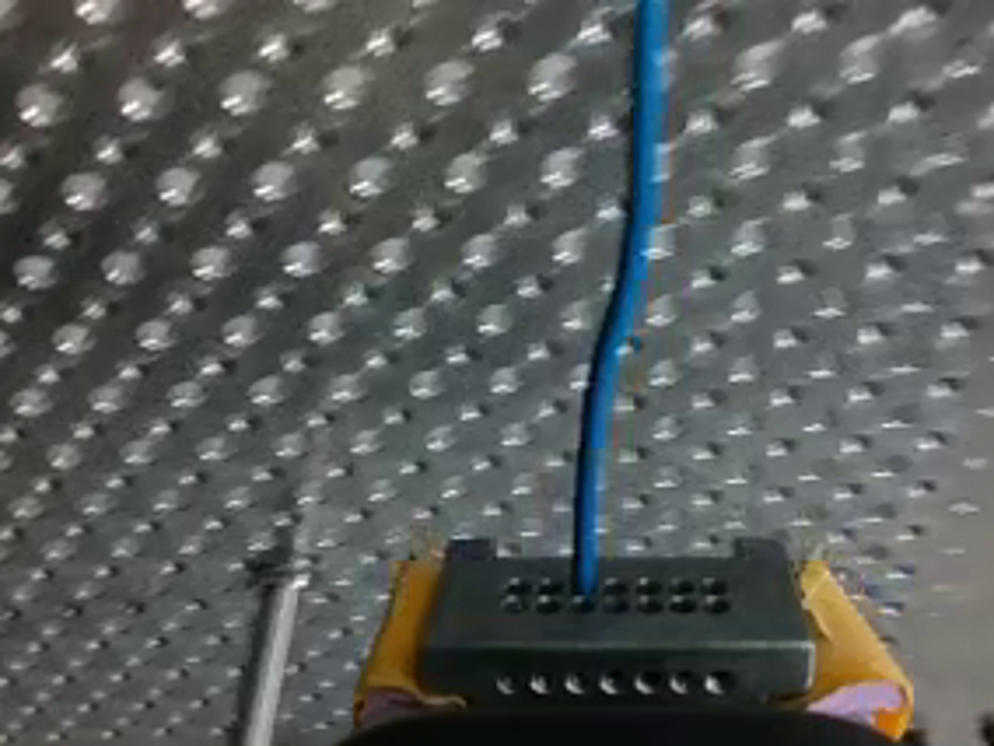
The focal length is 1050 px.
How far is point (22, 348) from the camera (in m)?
0.252
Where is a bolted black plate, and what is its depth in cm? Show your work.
Pixel: (687, 635)
Edge pixels: (428, 623), (806, 623)
Size in pixels = 806 - 428 = 378 px
Real size ≈ 4.0 cm
Depth = focal length · real size / size in pixels = 1050 · 4.0 / 378 = 11.1 cm
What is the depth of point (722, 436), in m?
0.278
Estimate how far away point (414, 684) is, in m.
0.109
